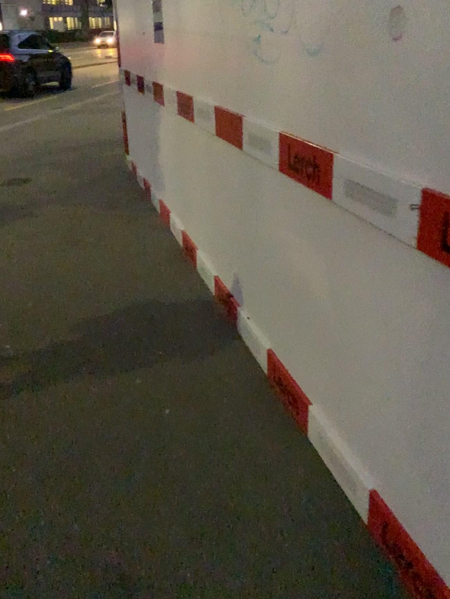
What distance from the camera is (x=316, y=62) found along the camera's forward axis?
192cm

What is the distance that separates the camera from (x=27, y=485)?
88.2 inches

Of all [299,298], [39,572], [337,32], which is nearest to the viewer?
[337,32]

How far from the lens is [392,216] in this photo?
158 centimetres

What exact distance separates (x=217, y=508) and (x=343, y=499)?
426 millimetres

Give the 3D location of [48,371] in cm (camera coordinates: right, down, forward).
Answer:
(-85, 35, 300)

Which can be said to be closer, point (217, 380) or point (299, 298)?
point (299, 298)

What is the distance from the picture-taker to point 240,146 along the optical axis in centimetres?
287

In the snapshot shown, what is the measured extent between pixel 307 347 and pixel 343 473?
484mm

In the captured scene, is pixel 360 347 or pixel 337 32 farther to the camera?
pixel 360 347

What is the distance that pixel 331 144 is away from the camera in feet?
6.22

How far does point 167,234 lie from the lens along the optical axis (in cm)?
492

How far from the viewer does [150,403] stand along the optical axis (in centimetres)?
270

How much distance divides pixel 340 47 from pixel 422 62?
44 cm

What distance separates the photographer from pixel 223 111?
122 inches

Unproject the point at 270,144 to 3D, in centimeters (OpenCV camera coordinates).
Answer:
(18, -62, 246)

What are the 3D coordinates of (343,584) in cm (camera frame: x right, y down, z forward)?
(34, 82, 179)

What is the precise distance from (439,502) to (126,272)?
9.81ft

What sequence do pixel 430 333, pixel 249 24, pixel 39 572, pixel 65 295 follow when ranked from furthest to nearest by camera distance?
pixel 65 295 → pixel 249 24 → pixel 39 572 → pixel 430 333

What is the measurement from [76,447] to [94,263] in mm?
2147

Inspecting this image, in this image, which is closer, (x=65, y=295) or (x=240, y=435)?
(x=240, y=435)

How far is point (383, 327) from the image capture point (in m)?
1.74

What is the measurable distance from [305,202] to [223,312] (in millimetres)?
1349
